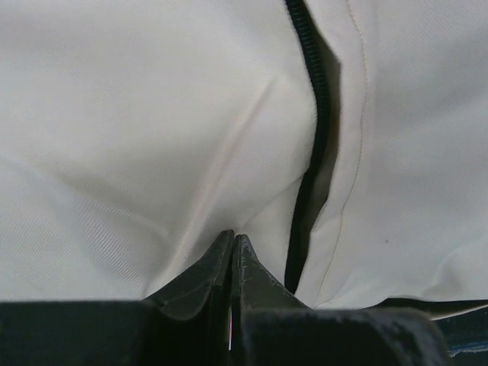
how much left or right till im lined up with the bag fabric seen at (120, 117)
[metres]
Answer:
left 0.043 m
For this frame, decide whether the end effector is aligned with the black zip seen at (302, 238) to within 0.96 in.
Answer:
no
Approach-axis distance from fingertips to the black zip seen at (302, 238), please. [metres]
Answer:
about 0.013 m
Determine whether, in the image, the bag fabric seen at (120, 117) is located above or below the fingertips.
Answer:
above
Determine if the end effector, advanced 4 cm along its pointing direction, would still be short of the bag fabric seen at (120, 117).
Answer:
no
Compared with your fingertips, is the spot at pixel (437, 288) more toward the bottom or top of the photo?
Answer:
bottom
